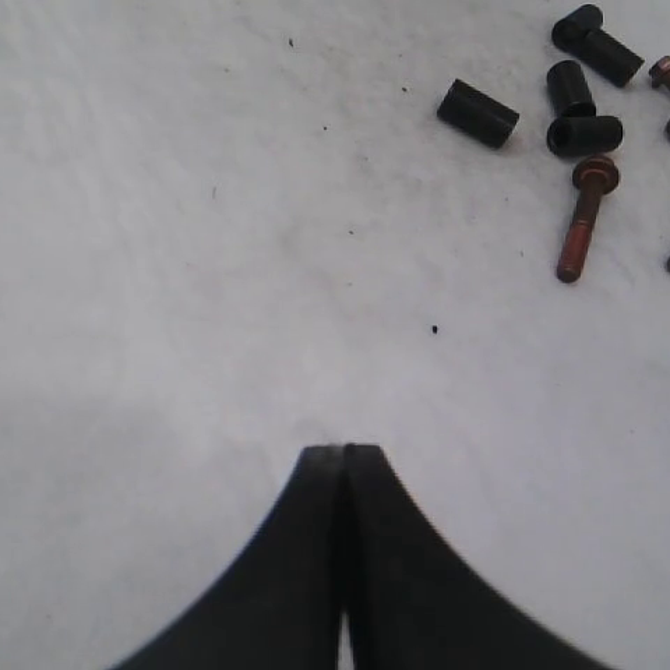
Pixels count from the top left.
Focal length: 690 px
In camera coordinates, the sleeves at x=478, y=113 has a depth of 30.4 cm.
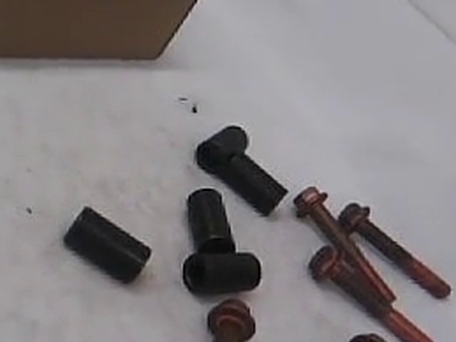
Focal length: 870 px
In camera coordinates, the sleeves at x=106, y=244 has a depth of 34.5 cm.
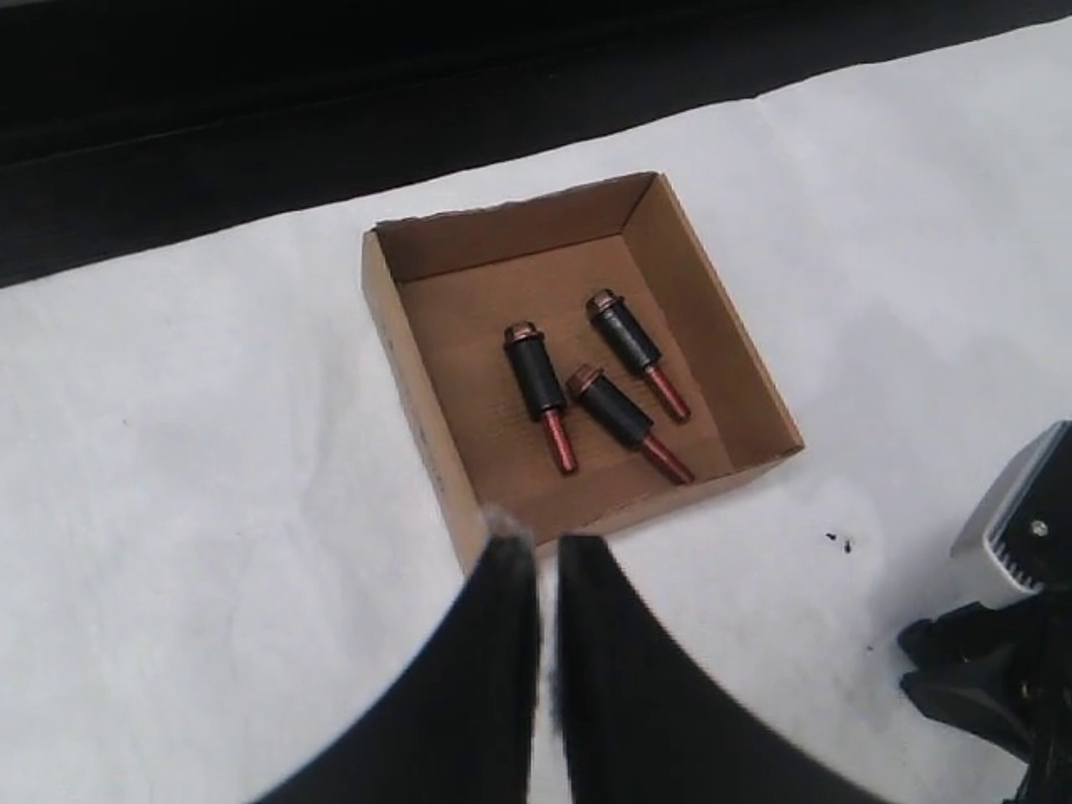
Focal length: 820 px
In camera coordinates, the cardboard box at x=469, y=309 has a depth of 40.3 cm.
